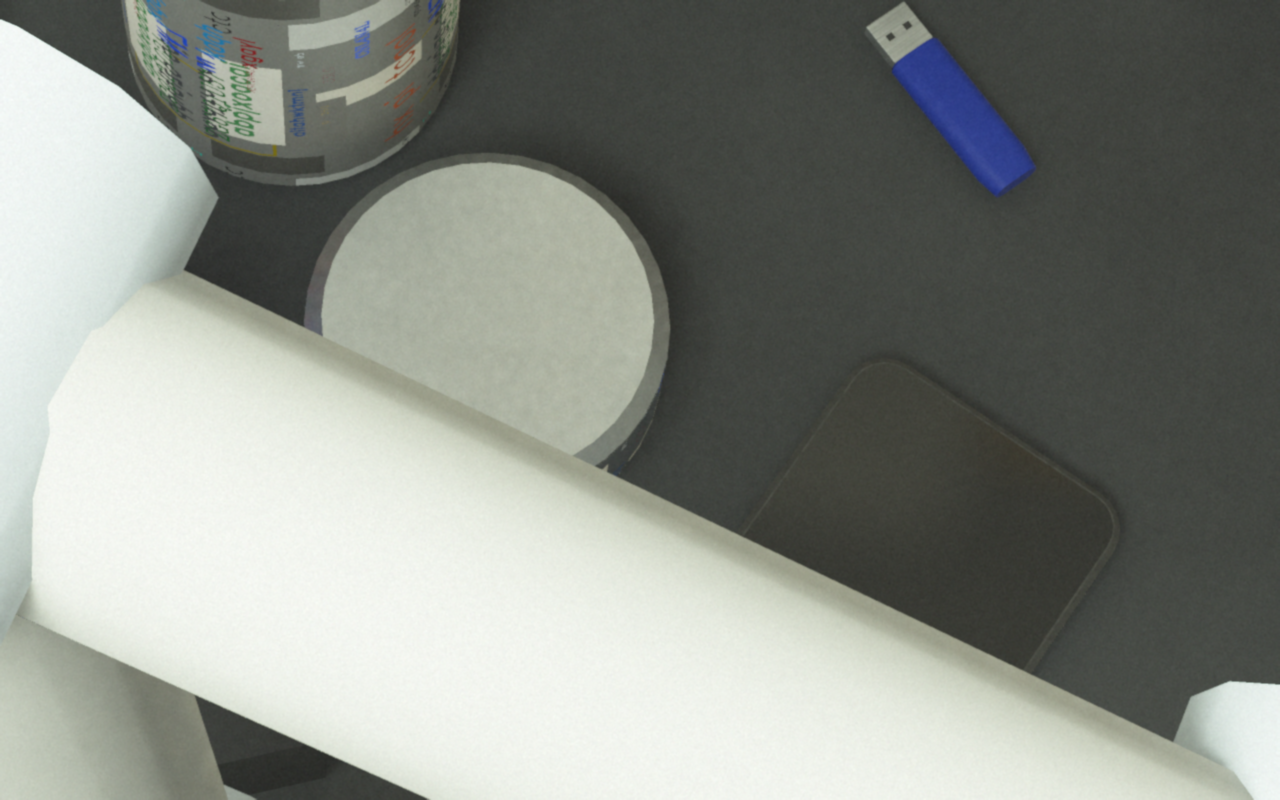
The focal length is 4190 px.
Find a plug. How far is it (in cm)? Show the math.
Pixel: (951, 100)
Endpoints: (882, 15), (1017, 184)
Apparent size = √((1017 − 882)² + (184 − 15)²) = 216 px
Real size ≈ 5.5 cm
Distance from the camera = focal length × real size / apparent size = 4190 × 5.5 / 216 = 106.7 cm
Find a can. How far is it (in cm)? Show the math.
Pixel: (504, 299)
Endpoints: (351, 209), (666, 359)
Apparent size = √((666 − 351)² + (359 − 209)²) = 349 px
Real size ≈ 8.2 cm
Distance from the camera = focal length × real size / apparent size = 4190 × 8.2 / 349 = 98.4 cm
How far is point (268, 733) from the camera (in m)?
0.936
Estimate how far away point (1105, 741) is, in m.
0.477
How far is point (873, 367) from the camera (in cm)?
100.2
